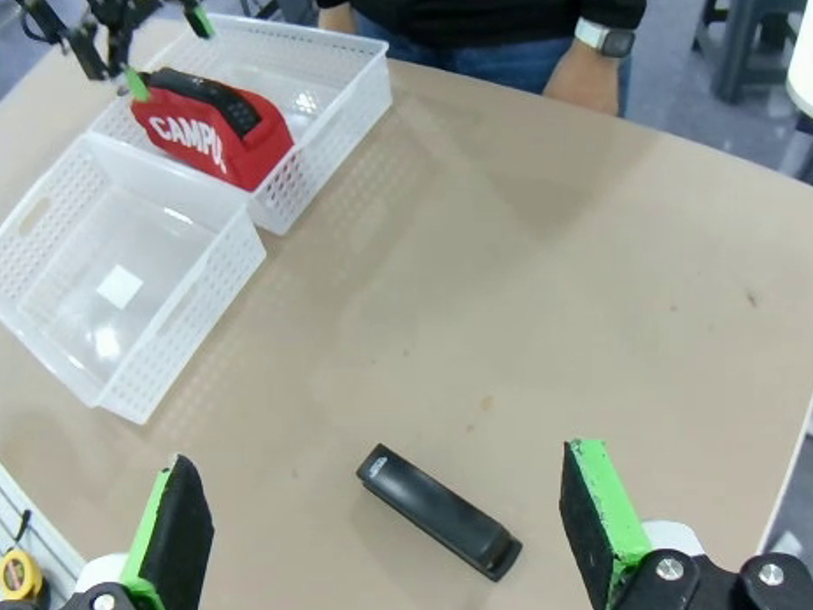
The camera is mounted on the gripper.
Query: Measure longest side of the stapler at [437, 510]. (Unit: centimetres) Tell me briefly.
Result: Roughly 11.9 cm.
Query: Quick one: is the stapler at [437, 510] under 8 cm wide?
Result: yes
